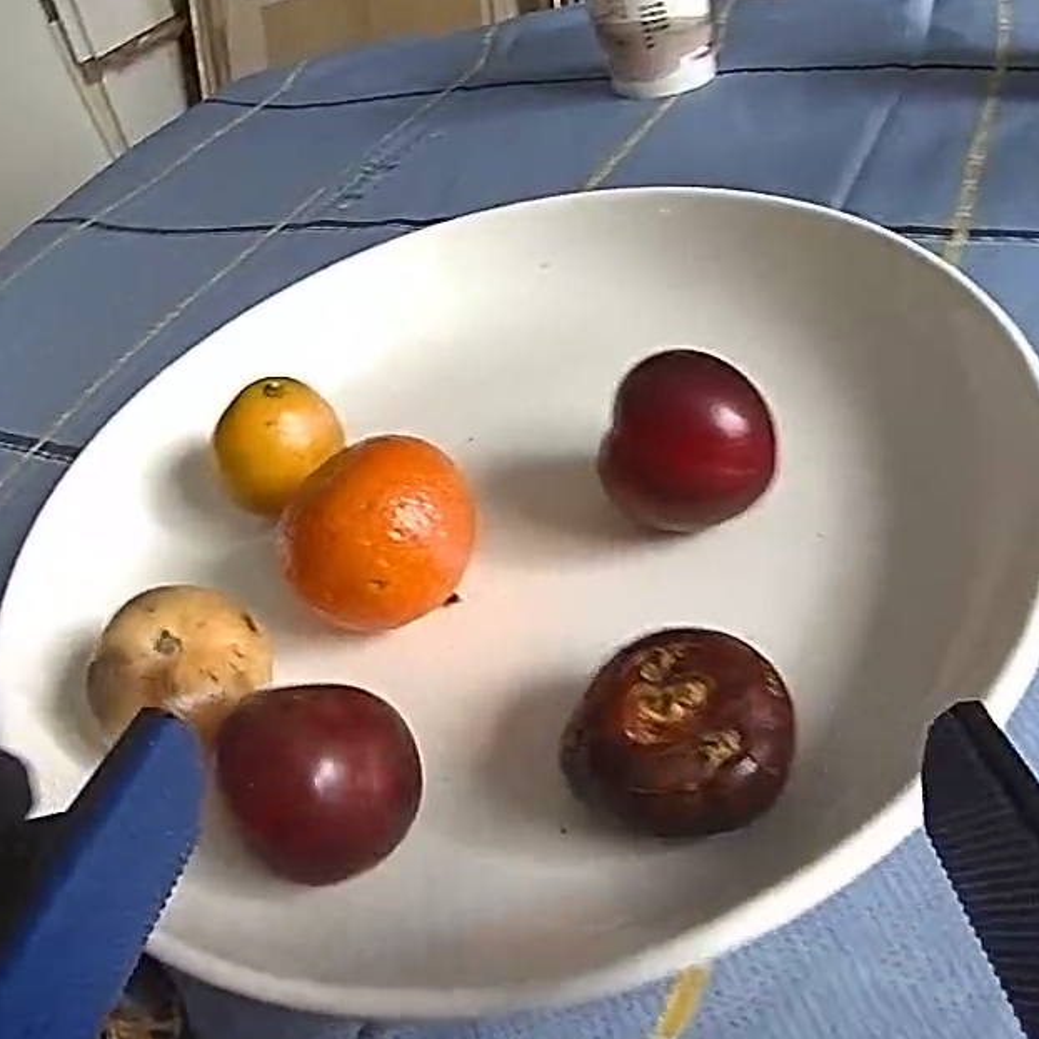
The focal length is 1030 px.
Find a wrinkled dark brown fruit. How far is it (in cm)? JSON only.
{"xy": [676, 737], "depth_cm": 16.9}
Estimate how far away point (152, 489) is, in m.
0.284
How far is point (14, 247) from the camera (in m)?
0.550
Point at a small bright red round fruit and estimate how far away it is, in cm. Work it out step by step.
Position in the image: (686, 452)
Edge pixels: (687, 351), (687, 531)
Apparent span = 531 - 351 = 180 px
Real span ≈ 4.0 cm
Distance from the camera = focal length · real span / apparent span = 1030 · 4.0 / 180 = 22.9 cm
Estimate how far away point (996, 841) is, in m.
0.092
